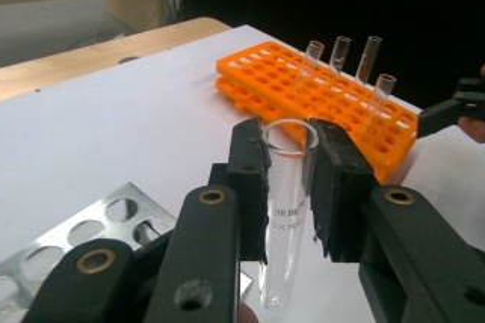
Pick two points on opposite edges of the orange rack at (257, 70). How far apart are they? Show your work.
Physical size ≈ 24.1 cm
Edge pixels: (226, 57), (407, 152)
Size in pixels = sqrt((407 - 226)^2 + (152 - 57)^2) = 204 px
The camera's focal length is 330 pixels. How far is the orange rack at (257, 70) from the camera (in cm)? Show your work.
Distance from the camera = focal length * physical size / size in pixels = 330 * 24.1 / 204 = 39.0 cm
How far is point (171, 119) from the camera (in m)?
0.384
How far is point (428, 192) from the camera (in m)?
0.367
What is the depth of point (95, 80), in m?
0.414
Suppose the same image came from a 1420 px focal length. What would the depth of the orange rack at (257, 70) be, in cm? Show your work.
Distance from the camera = focal length * physical size / size in pixels = 1420 * 24.1 / 204 = 167.8 cm
